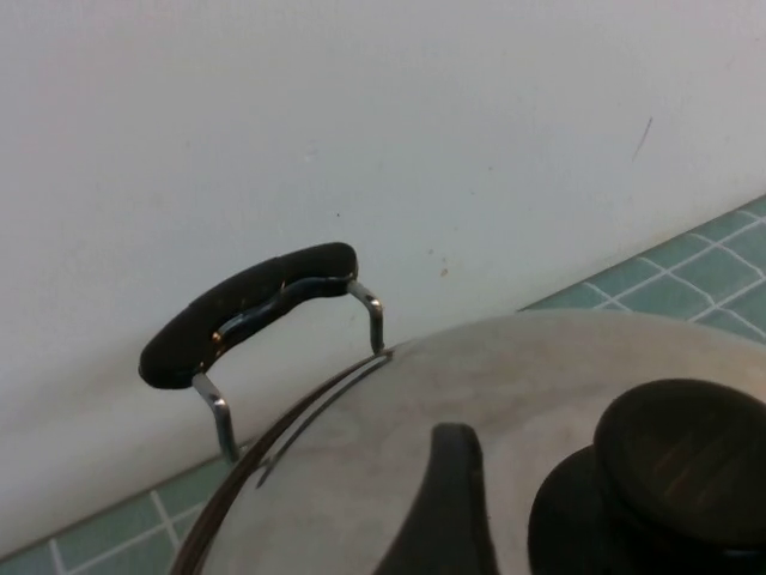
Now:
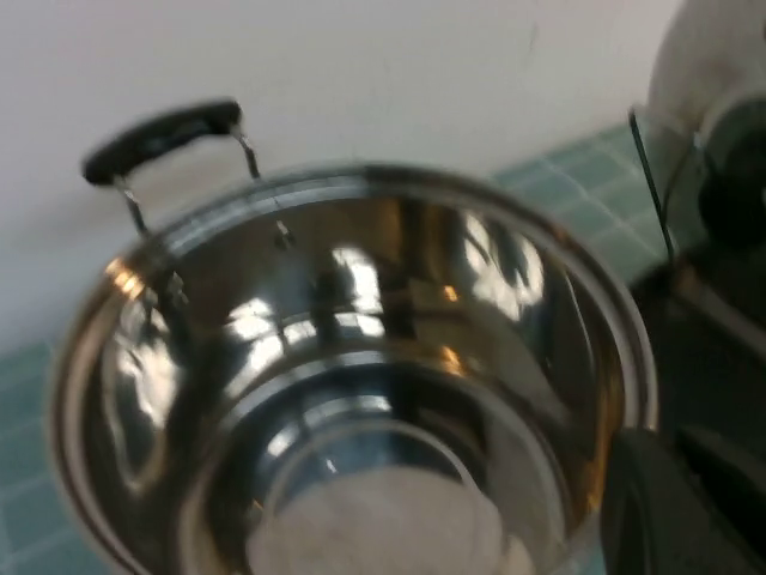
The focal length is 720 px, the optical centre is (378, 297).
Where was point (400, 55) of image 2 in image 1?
[465, 117]
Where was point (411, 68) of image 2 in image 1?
[477, 133]
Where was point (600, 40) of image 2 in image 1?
[681, 84]
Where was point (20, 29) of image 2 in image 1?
out of view
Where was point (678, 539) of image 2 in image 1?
on the gripper
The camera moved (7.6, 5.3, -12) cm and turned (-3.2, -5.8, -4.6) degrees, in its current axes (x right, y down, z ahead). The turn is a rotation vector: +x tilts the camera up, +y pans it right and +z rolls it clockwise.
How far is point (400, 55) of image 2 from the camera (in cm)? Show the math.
Match in image 1: (465, 117)
Lens distortion: small
Without the rotation = (465, 117) rotated by (3.2, 5.8, 4.6) degrees = (558, 81)
Shift in x = 558 - 400 = 158 px
Pixels from centre = 558 - 378 = 180 px
Depth = (focal length * move right - pixels from centre * move ahead) / shift = (720 * 7.6 - 180 * (-12)) / 158 = (5472 - (-2160)) / 158 = 7632 / 158 = 48.3 cm
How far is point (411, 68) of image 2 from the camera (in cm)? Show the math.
Match in image 1: (477, 133)
Lens distortion: small
Without the rotation = (477, 133) rotated by (3.2, 5.8, 4.6) degrees = (570, 98)
Shift in x = 570 - 411 = 159 px
Pixels from centre = 570 - 378 = 192 px
Depth = (focal length * move right - pixels from centre * move ahead) / shift = (720 * 7.6 - 192 * (-12)) / 159 = (5472 - (-2304)) / 159 = 7776 / 159 = 48.9 cm
